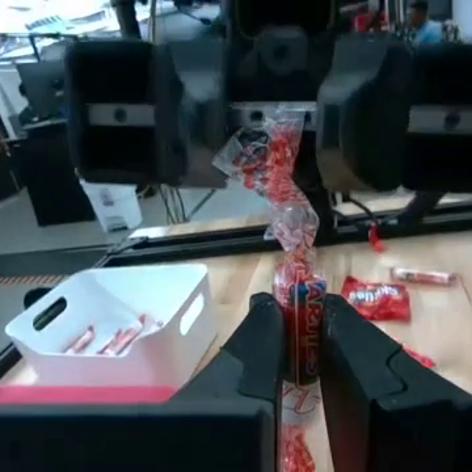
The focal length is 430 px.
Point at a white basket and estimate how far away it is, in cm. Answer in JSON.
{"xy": [164, 290], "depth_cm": 52.0}
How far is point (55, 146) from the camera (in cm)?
400.2
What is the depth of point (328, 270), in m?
0.589
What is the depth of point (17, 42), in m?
4.783
